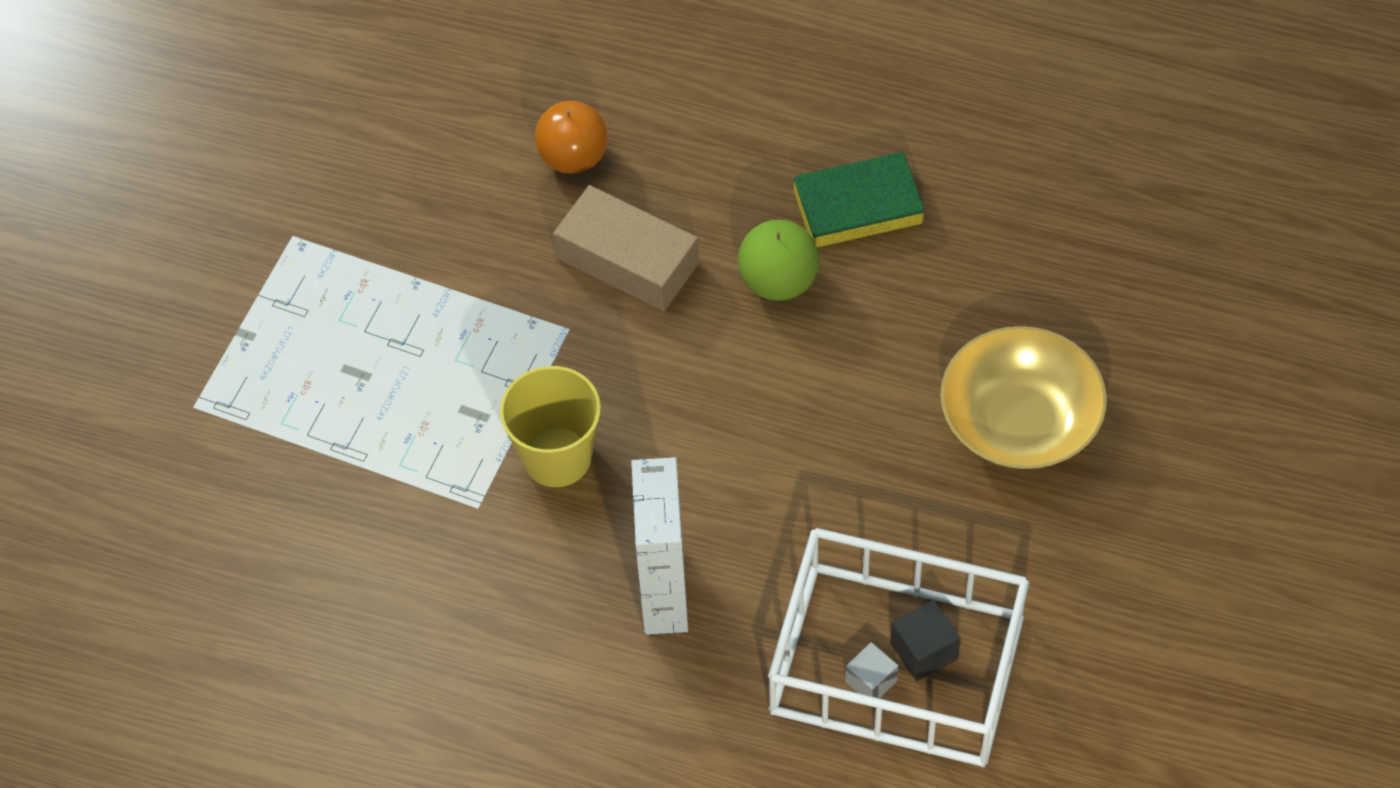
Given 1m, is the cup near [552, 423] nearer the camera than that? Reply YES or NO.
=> NO
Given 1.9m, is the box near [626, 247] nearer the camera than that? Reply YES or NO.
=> NO
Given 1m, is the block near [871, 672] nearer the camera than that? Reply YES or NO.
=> NO
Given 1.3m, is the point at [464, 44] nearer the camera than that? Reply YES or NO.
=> NO
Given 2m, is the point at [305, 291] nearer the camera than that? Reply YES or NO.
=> NO
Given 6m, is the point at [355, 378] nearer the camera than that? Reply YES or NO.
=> YES
